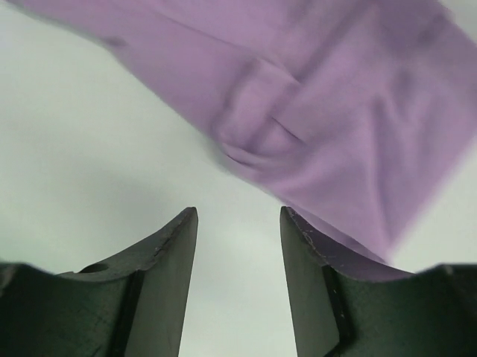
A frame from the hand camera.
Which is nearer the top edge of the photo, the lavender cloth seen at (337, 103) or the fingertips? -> The lavender cloth seen at (337, 103).
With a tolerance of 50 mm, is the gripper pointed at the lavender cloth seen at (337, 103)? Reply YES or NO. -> NO.
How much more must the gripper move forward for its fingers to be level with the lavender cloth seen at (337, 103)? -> About 14 cm.
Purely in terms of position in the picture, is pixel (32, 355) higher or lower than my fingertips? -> Lower.
